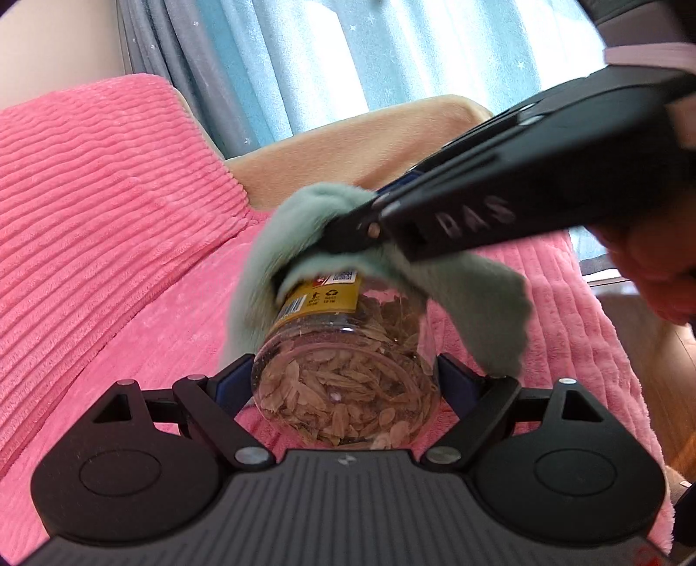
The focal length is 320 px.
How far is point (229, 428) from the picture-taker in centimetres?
7.0

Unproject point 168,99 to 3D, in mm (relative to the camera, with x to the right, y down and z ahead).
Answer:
(-387, -403, 540)

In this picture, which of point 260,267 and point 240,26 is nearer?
point 260,267

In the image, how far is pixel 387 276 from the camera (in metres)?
0.142

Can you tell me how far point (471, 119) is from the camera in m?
0.505

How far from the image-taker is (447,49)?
1.879 feet

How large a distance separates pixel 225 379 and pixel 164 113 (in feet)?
2.160

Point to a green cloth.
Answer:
(470, 296)

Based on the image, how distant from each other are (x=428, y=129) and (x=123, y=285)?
572mm

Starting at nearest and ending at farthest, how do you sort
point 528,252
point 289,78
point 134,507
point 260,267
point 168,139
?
1. point 134,507
2. point 260,267
3. point 528,252
4. point 168,139
5. point 289,78

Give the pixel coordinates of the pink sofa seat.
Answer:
(152, 340)

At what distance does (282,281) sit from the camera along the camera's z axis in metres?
0.170

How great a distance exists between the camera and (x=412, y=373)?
11.2 cm

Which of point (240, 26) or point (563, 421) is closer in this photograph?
point (563, 421)

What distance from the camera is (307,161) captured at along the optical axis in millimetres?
636

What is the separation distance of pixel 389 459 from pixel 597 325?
20.2cm

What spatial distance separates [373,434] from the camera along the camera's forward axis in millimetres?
116

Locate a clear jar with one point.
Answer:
[344, 370]

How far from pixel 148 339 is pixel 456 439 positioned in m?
0.386

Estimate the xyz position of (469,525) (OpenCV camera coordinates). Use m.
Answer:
(0.020, 0.040, 0.041)
